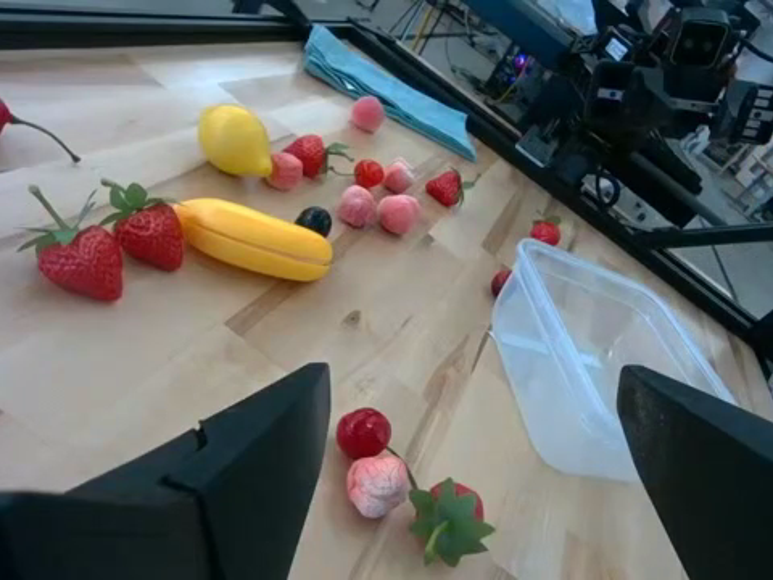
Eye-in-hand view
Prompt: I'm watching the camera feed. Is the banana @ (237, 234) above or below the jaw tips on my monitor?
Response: The banana @ (237, 234) appears above the jaw tips in the photo.

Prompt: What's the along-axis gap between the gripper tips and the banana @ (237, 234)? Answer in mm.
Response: 226 millimetres forward.

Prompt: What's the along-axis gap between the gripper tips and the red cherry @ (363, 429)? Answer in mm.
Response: 146 millimetres forward.

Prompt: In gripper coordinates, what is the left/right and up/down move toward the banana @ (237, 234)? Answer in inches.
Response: The in-plane displacement from the gripper axis to the banana @ (237, 234) amounts to 5.2 inches to the left and 0.8 inches down.

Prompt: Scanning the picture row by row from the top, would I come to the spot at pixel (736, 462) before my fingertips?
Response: No.

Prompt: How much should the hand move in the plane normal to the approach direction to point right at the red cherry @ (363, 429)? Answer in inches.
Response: You'd move 1.9 inches to the left and 4.4 inches down.

